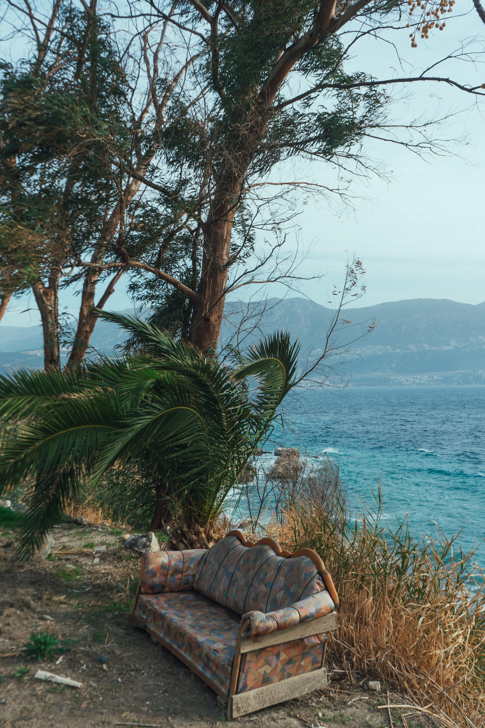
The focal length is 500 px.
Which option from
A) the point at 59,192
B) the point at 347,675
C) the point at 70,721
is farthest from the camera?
the point at 59,192

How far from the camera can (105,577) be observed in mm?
5059

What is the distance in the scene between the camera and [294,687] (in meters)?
3.13

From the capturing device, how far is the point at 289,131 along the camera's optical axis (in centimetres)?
761

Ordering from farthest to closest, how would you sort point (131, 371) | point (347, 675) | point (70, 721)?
point (131, 371)
point (347, 675)
point (70, 721)

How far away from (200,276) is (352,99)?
11.7ft

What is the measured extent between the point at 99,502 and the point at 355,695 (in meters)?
4.67

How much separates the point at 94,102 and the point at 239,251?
2.82 meters

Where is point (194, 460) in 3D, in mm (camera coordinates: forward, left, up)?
(4906, 477, -954)

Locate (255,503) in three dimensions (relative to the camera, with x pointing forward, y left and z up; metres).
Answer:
(15.26, -0.41, -4.30)

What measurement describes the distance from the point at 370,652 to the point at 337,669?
0.28 m

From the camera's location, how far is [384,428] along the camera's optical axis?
5038 cm

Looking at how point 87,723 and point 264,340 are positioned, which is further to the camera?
point 264,340

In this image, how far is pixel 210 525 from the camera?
16.9 feet

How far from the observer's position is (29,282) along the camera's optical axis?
5.69 meters

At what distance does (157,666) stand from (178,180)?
654cm

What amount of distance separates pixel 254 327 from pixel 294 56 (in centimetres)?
381

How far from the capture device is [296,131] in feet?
25.2

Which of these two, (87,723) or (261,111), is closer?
(87,723)

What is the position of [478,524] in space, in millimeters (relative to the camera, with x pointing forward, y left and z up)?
(18469, -8784, -5968)

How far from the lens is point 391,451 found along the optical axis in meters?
35.6

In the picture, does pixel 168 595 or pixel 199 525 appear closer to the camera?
pixel 168 595

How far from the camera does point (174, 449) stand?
192 inches
